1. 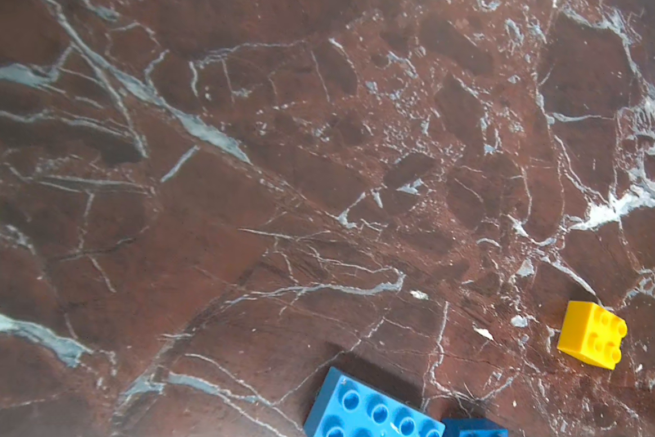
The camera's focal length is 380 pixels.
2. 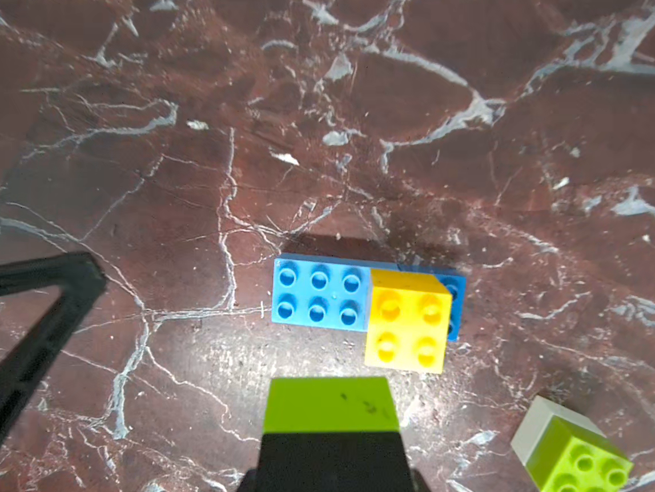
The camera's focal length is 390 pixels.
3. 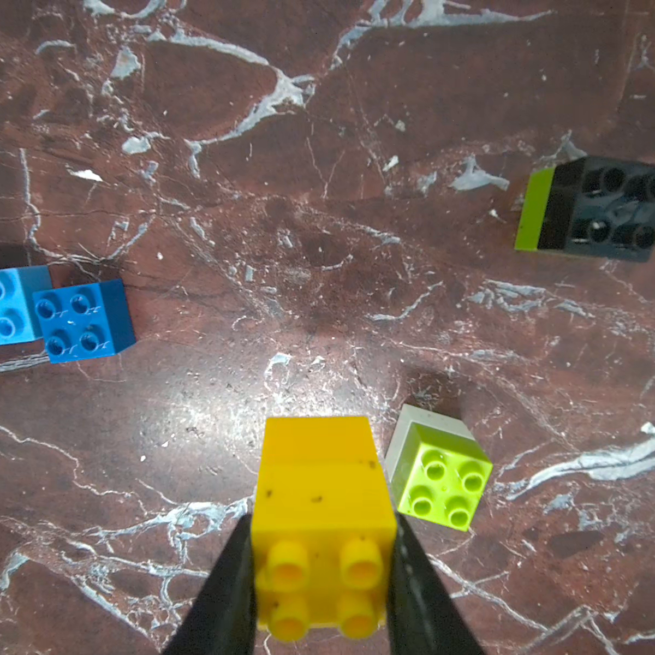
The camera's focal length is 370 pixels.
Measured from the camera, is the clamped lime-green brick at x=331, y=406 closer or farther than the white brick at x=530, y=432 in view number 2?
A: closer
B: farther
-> A
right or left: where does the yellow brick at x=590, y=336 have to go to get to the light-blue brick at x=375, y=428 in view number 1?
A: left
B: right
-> A
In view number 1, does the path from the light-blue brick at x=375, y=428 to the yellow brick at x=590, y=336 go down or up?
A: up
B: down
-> A
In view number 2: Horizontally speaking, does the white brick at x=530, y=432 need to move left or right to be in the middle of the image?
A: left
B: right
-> A
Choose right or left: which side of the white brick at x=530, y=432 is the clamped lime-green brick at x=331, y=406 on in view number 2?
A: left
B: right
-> A
